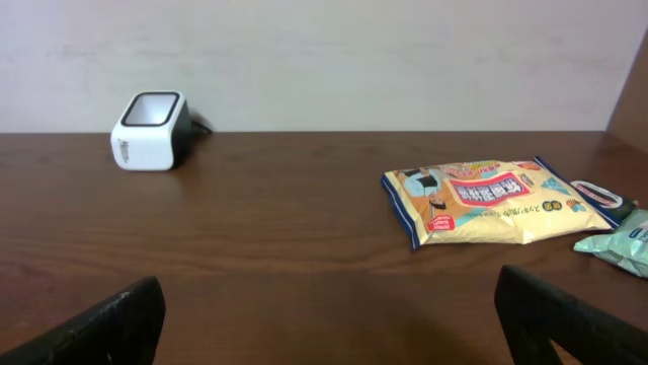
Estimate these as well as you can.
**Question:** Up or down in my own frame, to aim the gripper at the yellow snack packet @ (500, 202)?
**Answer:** Down.

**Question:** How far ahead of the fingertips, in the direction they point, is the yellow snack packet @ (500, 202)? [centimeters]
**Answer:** 25.0cm.

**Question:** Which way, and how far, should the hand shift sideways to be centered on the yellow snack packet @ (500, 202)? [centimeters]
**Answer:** 19.8cm right.

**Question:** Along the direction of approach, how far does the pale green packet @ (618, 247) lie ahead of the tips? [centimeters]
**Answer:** 19.3cm.

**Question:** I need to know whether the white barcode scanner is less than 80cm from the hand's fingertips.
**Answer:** Yes.

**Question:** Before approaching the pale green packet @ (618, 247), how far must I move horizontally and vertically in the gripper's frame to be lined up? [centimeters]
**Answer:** 29.0cm right, then 12.0cm down.

